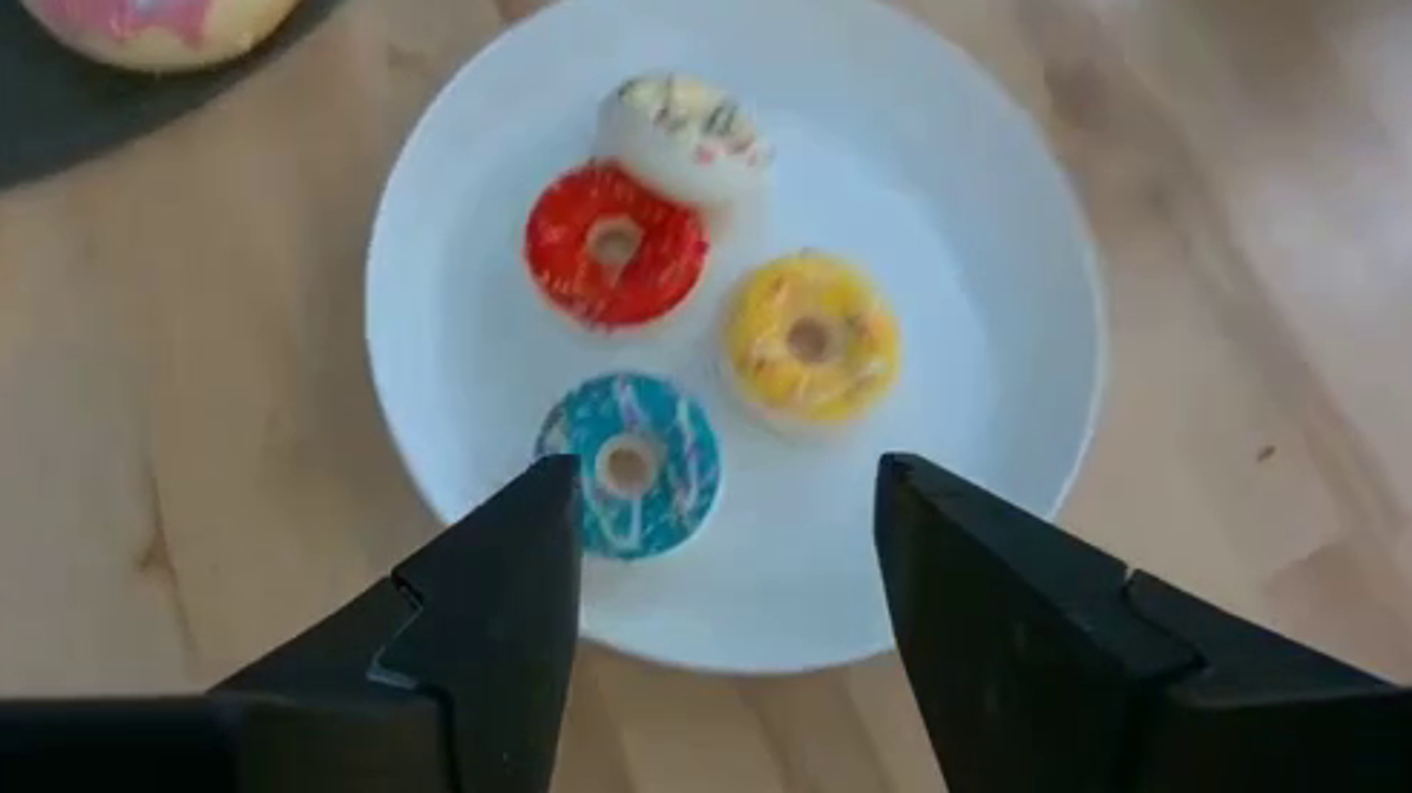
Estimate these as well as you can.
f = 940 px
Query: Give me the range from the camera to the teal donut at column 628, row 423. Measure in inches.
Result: Around 9.3 inches.
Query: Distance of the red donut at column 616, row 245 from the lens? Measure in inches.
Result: Around 10.0 inches.
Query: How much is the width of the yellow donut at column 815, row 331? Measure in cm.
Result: Around 4.5 centimeters.
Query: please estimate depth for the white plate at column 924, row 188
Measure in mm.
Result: Around 280 millimeters.
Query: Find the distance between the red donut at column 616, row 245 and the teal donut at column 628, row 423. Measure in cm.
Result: Around 5.1 centimeters.
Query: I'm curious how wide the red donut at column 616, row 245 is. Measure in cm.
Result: Around 4.7 centimeters.
